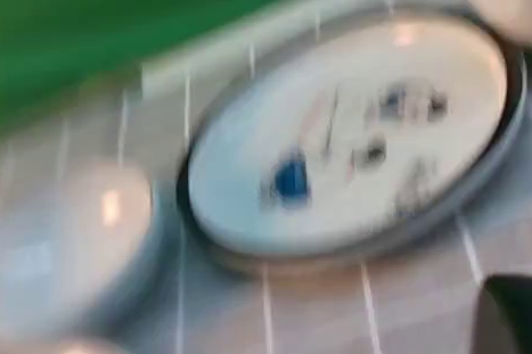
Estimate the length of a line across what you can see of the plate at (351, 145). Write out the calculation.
Physical span ≈ 18.3 cm
Edges: (190, 223), (521, 58)
Span in pixels = sqrt((521 - 190)^2 + (223 - 58)^2) = 370 px
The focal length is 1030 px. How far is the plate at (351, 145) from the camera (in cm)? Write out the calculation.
Depth = focal length * physical span / span in pixels = 1030 * 18.3 / 370 = 50.9 cm
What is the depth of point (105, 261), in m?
0.563
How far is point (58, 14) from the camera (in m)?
0.737
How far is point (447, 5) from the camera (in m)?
0.613
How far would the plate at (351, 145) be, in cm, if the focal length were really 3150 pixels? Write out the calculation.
Depth = focal length * physical span / span in pixels = 3150 * 18.3 / 370 = 155.8 cm
